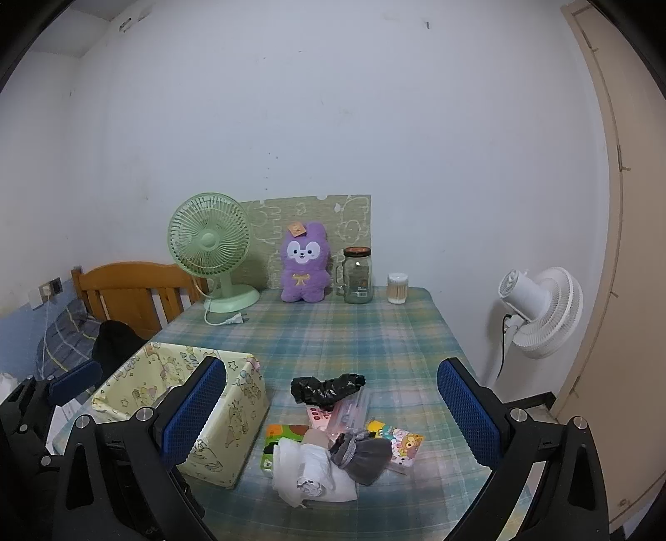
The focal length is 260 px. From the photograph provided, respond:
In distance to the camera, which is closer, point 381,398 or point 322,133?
point 381,398

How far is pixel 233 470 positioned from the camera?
21.6 centimetres

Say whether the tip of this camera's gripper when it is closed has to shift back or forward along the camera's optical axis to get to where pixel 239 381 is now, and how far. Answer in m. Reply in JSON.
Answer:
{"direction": "forward", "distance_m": 0.138}

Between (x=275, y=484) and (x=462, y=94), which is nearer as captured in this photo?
(x=275, y=484)

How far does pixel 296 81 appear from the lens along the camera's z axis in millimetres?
576

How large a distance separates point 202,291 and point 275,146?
530 millimetres

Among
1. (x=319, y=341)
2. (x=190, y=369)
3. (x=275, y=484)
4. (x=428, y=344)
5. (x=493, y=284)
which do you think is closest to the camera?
(x=275, y=484)

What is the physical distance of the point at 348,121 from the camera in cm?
61.8

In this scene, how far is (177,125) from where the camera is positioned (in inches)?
24.87

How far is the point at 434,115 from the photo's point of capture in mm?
583

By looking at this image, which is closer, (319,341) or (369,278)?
(319,341)

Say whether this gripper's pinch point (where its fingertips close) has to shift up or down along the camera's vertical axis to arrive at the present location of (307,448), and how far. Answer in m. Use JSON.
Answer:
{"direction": "down", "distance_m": 0.131}

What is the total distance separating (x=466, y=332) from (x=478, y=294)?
14.6cm

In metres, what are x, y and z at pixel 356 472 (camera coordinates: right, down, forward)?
(0.026, 0.191, 0.212)

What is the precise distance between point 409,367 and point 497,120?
78.7 centimetres

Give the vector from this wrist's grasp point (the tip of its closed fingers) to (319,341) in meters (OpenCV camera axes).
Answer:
(-0.026, 0.076, 0.387)

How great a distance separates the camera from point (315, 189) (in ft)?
2.293

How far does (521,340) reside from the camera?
596mm

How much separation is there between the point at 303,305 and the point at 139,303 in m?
0.756

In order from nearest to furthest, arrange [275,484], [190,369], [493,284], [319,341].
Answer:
1. [275,484]
2. [190,369]
3. [319,341]
4. [493,284]

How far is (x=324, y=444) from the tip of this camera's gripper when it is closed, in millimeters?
174

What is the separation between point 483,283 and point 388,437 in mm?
683

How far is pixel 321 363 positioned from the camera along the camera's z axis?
17.56 inches

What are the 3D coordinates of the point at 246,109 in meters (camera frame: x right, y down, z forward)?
(-0.259, -0.541, 0.614)

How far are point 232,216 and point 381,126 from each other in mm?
478

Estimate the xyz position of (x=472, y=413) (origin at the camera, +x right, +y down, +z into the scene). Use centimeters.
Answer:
(5.1, 4.5, 7.3)

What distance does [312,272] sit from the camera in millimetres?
683
